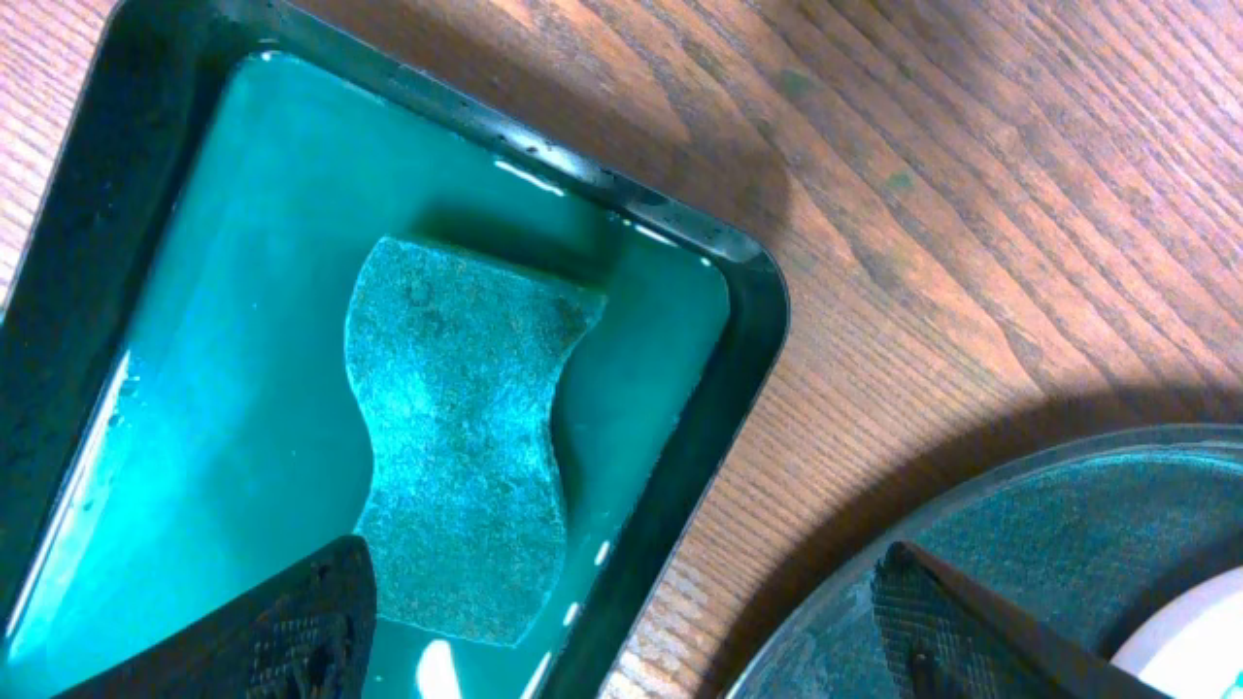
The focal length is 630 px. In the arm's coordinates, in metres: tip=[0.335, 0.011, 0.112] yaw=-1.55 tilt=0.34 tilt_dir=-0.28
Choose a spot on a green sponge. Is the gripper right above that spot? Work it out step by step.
Green sponge: pixel (467, 457)
Where the gripper would land: (585, 405)
Offset right in the picture: about -0.036 m
Offset up in the picture: about -0.009 m
Picture right, in the arm's axes = (cos(yaw), sin(yaw)) = (cos(-1.55), sin(-1.55)) = (0.021, -1.000)
Picture up, in the arm's axes = (-sin(yaw), cos(yaw)) = (1.000, 0.021)
Move = offset right * picture right + offset up * picture up = -0.036 * (0.021, -1.000) + (-0.009) * (1.000, 0.021) = (-0.010, 0.036) m
New position = tip + move = (0.335, 0.011) + (-0.010, 0.036) = (0.325, 0.047) m
Length of the move = sqrt((-0.010)^2 + 0.036^2) = 0.037 m
Lined up (within 0.02 m)? 0.037 >= 0.02, so no
